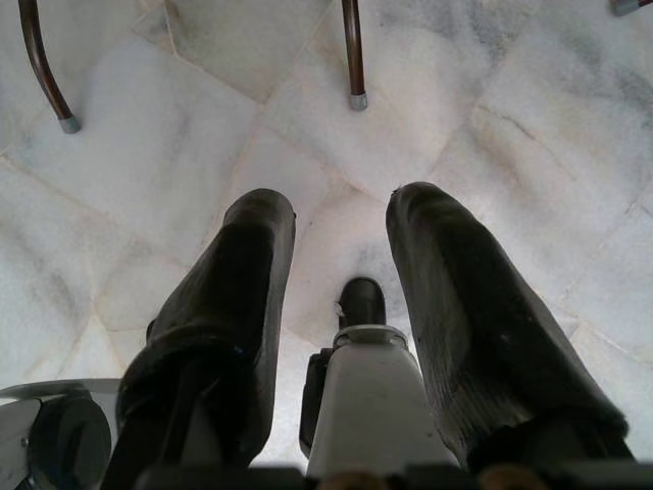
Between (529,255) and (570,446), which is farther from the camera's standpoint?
(529,255)

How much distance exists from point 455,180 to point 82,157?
0.605 meters

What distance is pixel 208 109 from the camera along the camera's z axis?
65.6 centimetres

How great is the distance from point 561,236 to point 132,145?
0.699m

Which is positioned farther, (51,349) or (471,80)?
(51,349)

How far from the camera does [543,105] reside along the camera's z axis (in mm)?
627

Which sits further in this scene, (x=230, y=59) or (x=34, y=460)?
(x=230, y=59)

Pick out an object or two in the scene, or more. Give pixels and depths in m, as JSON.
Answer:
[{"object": "tiled floor", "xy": [205, 153], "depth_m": 0.658}]

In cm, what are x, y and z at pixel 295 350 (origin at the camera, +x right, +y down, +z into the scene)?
(-4.3, 17.6, 65.7)

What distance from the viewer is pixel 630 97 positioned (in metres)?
0.619

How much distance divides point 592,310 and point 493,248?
693mm

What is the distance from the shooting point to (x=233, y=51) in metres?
0.653

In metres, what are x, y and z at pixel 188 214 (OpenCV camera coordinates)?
(-0.216, -0.041, 0.663)

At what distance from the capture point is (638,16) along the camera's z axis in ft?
2.024

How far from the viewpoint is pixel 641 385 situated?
2.076 feet

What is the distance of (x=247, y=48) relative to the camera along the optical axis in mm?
651

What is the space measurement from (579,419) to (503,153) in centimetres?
64.2

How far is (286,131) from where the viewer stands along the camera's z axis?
2.127 feet
